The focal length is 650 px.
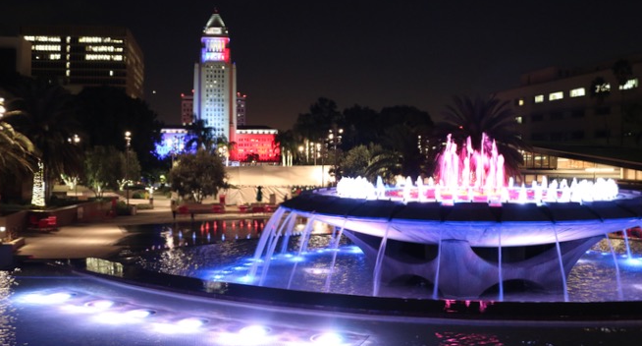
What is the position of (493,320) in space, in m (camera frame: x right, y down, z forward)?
(2.90, 2.49, 10.79)

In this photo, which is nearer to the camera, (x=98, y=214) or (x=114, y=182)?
(x=98, y=214)

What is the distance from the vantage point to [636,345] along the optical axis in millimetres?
9554

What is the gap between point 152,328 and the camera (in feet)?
36.1

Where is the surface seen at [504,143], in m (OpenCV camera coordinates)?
(10.60, -1.73, 37.12)

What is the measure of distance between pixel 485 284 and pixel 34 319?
401 inches

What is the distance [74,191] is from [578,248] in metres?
69.3

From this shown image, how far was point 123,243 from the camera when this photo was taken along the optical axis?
92.0 feet

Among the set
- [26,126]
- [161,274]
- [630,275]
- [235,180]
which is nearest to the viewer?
[161,274]

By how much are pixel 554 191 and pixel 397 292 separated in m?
6.91

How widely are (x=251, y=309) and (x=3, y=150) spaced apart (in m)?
27.3

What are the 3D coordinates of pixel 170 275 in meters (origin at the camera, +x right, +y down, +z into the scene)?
(-3.30, 2.25, 14.40)

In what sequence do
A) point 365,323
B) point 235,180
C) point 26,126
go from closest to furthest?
point 365,323
point 26,126
point 235,180

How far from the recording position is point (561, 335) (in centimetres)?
1015

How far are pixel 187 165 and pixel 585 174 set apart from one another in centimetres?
3205

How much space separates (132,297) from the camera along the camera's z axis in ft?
43.9

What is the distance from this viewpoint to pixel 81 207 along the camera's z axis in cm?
4009

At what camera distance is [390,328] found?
35.1 ft

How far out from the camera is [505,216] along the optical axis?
566 inches

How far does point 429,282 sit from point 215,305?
6833mm

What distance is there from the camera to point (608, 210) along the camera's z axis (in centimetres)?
1505

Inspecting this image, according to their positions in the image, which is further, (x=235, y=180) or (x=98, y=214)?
(x=235, y=180)

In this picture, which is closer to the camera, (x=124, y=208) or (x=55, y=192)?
(x=124, y=208)
